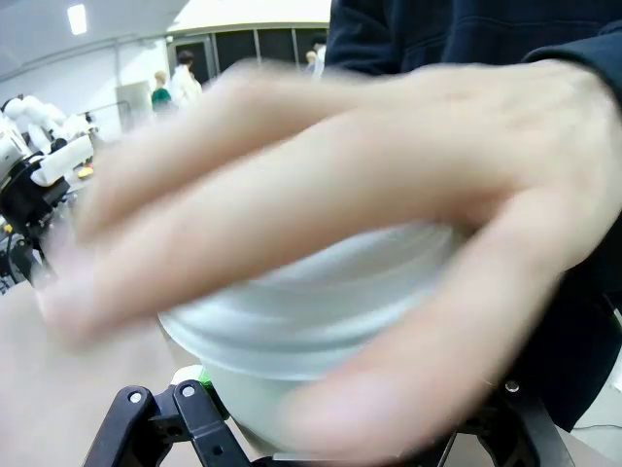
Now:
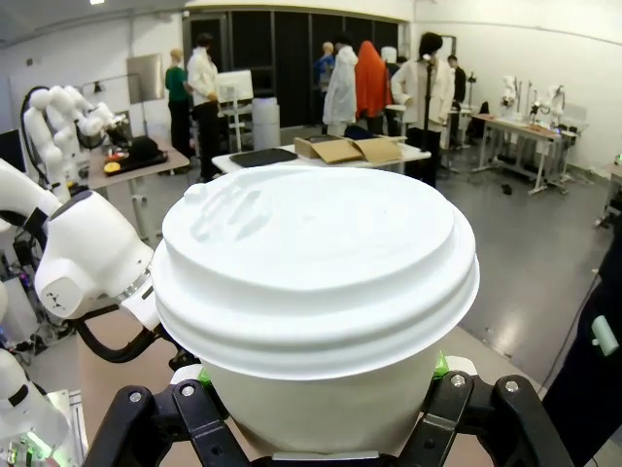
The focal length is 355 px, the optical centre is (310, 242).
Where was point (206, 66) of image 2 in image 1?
[189, 83]
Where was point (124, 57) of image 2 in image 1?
[113, 86]
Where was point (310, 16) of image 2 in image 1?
[293, 30]
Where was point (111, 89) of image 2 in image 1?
[101, 119]
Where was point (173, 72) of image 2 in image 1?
[158, 93]
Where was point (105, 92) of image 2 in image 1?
[96, 122]
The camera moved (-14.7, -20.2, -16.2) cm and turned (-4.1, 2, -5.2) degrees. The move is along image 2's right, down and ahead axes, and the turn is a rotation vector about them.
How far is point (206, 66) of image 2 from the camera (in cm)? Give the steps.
Match in image 1: (189, 83)
Lens distortion: too large to triangulate
Estimated depth ≈ 374.8 cm
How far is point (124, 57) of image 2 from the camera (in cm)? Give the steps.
Match in image 1: (113, 86)
Lens distortion: too large to triangulate
Estimated depth ≈ 485.1 cm
